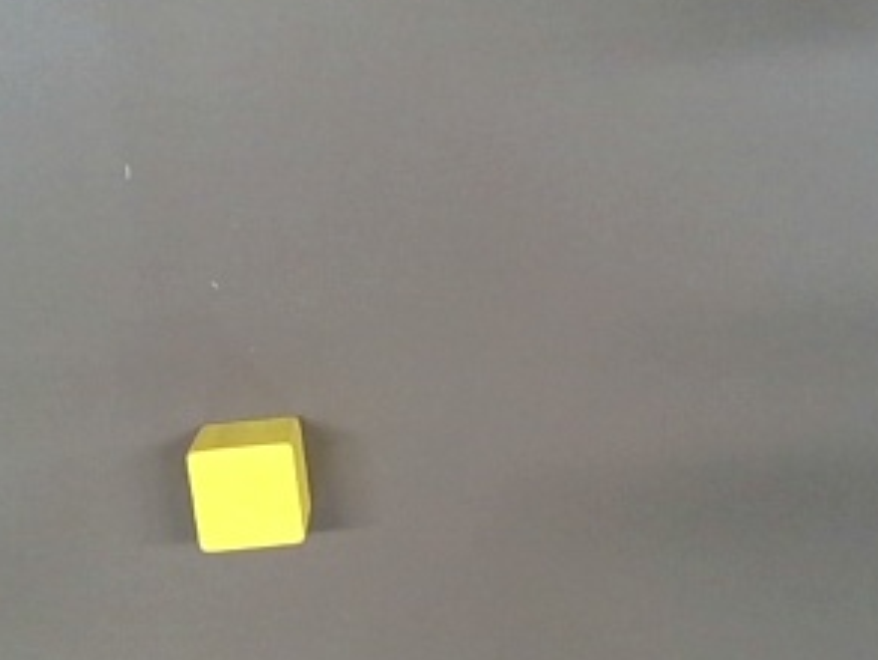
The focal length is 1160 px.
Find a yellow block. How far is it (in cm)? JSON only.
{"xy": [246, 464], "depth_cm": 52.7}
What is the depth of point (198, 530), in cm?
53.3
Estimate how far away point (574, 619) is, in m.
0.59
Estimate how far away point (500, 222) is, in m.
0.55
